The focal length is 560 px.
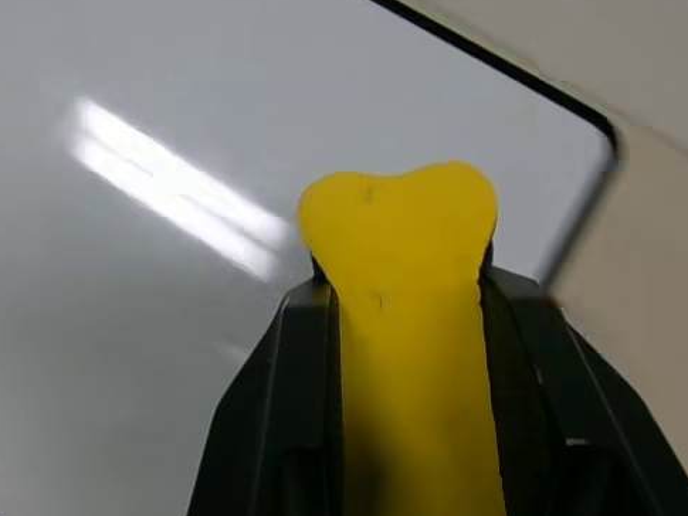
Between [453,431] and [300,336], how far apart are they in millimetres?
29

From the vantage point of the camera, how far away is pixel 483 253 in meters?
0.096

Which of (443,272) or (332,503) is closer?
(332,503)

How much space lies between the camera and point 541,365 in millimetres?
69

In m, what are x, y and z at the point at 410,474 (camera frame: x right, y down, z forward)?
(0.010, 0.033, 0.085)

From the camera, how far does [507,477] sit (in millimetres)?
80

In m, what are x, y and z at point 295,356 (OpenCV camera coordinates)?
(-0.006, 0.013, 0.073)

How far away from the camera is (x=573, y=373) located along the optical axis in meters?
0.069

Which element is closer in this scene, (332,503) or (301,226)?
(332,503)

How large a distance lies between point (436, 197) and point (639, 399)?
4.7cm

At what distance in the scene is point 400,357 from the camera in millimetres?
90

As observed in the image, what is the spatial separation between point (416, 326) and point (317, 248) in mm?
22

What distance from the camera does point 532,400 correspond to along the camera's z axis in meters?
0.069

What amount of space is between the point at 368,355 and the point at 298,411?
0.090 ft

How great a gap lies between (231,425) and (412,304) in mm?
38

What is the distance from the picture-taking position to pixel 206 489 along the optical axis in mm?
60

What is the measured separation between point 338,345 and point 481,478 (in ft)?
0.095

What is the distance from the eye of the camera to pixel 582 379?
0.224ft

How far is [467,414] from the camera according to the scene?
3.41 inches

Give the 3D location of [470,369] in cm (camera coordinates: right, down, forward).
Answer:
(2.0, 1.8, 8.9)
